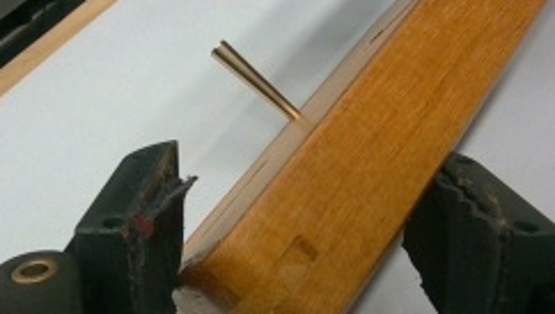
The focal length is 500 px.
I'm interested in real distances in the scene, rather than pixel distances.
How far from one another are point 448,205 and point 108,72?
0.898ft

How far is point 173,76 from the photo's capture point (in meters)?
0.29

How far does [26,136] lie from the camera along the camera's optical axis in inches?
11.72

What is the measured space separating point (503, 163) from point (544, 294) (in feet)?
0.39

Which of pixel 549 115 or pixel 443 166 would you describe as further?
pixel 549 115

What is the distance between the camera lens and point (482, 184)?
0.295ft

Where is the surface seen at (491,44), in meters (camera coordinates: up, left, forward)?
(0.024, -0.046, 0.111)

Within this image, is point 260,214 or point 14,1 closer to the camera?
point 260,214

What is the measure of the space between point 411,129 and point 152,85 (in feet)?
0.72

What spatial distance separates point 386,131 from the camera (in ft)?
0.31

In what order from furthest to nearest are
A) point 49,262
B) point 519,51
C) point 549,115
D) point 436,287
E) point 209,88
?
point 209,88 → point 519,51 → point 549,115 → point 436,287 → point 49,262

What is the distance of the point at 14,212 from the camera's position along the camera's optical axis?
251mm

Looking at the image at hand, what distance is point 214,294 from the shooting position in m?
0.08

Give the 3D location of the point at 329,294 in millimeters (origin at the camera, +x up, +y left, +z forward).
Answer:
(-23, -9, 83)

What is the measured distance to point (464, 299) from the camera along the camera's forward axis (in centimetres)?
8.6

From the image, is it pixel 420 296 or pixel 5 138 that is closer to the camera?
pixel 420 296

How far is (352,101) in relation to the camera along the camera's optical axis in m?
0.09

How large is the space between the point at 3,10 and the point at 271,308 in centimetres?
180.9

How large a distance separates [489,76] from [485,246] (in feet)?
0.14

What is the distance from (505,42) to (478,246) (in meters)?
0.05

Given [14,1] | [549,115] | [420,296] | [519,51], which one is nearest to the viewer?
[420,296]

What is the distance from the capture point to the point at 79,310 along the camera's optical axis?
6.1 centimetres

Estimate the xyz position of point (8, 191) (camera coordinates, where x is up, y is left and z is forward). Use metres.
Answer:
(-0.019, 0.148, 0.265)
